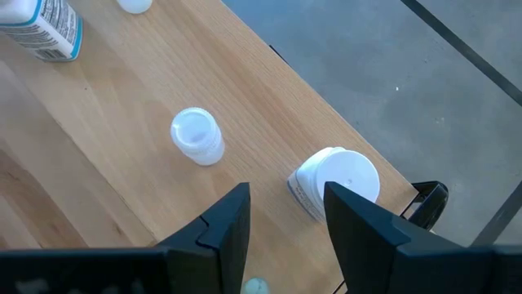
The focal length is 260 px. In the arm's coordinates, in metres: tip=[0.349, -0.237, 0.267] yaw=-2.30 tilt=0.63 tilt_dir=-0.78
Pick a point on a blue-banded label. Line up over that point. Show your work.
Blue-banded label: pixel (37, 25)
Spot straight below the gripper: (272, 206)
Error right in the image ≈ -0.186 m
Error up in the image ≈ 0.133 m
Image right, in the arm's axes = (cos(yaw), sin(yaw)) = (cos(-2.30), sin(-2.30)) = (-0.666, -0.746)
Image up, in the arm's axes = (-sin(yaw), cos(yaw)) = (0.746, -0.666)
Move = error right * image right + error up * image up = -0.186 * (-0.666, -0.746) + 0.133 * (0.746, -0.666) = (0.223, 0.050) m
Target = tip + move = (0.349, -0.237) + (0.223, 0.050) = (0.572, -0.187) m
Distance to move = sqrt(0.223^2 + 0.050^2) = 0.229 m
Lined up before the move (within 0.02 m)? 0.229 >= 0.02, so no
